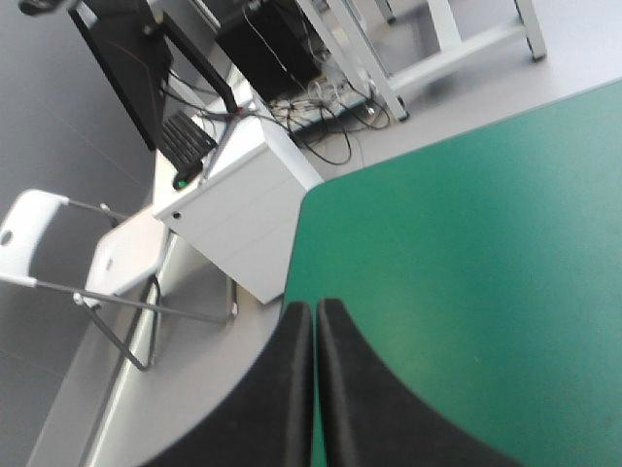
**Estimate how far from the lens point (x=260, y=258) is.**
Around 150.2 centimetres.

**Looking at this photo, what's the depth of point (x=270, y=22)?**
Around 176.7 centimetres.

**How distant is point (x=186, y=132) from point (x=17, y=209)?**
Around 65.9 centimetres.

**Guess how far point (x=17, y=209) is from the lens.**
Around 151.3 centimetres.

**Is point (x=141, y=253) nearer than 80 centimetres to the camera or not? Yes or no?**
No.

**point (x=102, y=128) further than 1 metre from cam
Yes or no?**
Yes.

